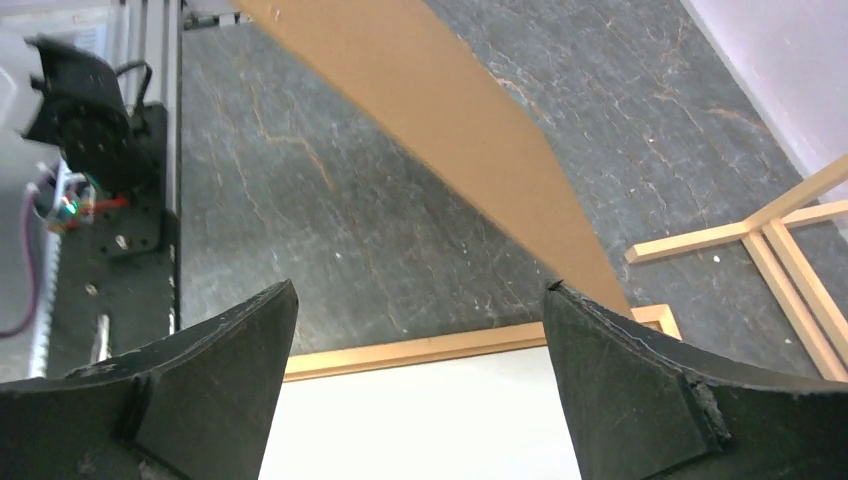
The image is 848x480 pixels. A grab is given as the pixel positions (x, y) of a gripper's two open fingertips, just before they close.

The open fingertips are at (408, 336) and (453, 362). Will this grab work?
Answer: No

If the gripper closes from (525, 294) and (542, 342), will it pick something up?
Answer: No

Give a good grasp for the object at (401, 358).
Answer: [[415, 330], [421, 372]]

